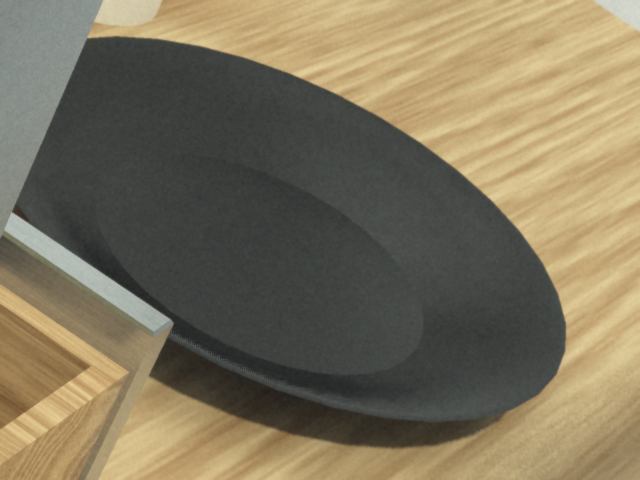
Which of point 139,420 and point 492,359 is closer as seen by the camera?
point 139,420

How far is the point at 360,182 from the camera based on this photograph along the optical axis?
97.5 cm

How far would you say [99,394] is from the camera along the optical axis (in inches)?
26.31

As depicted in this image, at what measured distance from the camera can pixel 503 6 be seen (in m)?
1.213

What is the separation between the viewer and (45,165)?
0.880 m

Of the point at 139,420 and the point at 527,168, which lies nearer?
the point at 139,420

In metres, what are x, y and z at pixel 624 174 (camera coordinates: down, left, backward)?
(-0.029, -0.135, -1.111)

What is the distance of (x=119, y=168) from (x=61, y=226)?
0.245ft

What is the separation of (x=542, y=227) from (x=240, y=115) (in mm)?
144

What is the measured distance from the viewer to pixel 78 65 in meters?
0.934

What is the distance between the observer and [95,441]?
0.693m

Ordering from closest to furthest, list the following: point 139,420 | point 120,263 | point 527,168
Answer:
point 139,420
point 120,263
point 527,168

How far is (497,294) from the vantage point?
93.5 cm

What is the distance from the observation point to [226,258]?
89.7 cm

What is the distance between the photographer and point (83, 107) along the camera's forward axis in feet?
3.033

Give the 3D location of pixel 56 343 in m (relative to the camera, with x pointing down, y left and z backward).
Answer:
(0.028, 0.072, -0.679)

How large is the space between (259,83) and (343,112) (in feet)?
0.117

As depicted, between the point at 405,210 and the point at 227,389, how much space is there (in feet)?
0.528

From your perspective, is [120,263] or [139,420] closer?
[139,420]

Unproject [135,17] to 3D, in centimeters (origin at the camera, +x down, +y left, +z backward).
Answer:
(-9.1, 7.6, -102.6)

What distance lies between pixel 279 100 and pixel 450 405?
0.613 ft

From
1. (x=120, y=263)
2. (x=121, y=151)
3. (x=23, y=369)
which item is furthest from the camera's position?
(x=121, y=151)

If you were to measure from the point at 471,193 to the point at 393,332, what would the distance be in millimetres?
95
